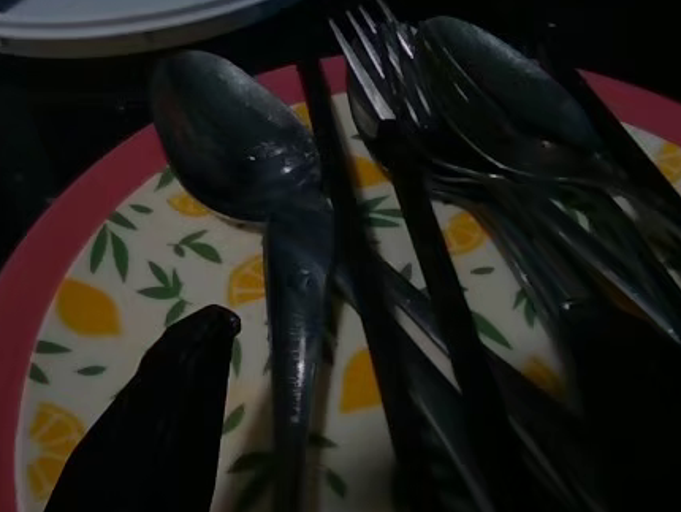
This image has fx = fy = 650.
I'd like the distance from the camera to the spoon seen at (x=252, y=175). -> 17 centimetres
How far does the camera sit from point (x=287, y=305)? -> 14 centimetres
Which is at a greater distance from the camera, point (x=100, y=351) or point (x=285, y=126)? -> point (x=285, y=126)
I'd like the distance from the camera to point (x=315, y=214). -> 16 centimetres
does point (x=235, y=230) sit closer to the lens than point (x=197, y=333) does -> no
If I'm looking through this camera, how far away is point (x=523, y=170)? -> 17 centimetres
